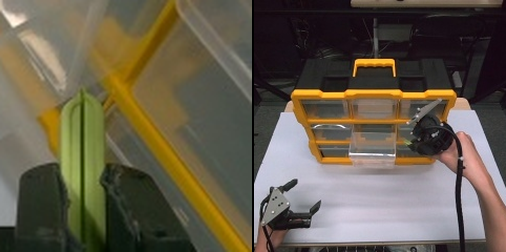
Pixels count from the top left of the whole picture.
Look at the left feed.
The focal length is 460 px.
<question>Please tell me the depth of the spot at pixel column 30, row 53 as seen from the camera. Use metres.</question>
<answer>Around 0.130 metres.</answer>
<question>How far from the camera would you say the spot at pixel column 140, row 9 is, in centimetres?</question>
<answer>15.3 centimetres or so.</answer>
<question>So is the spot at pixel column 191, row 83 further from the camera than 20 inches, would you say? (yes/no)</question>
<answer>No.</answer>
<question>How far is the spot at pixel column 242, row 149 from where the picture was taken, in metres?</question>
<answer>Approximately 0.172 metres.</answer>
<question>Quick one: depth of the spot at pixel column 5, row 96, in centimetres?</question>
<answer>That's 14.5 centimetres.</answer>
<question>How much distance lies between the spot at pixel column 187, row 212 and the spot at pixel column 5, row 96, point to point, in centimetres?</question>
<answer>About 10.2 centimetres, straight-line.</answer>
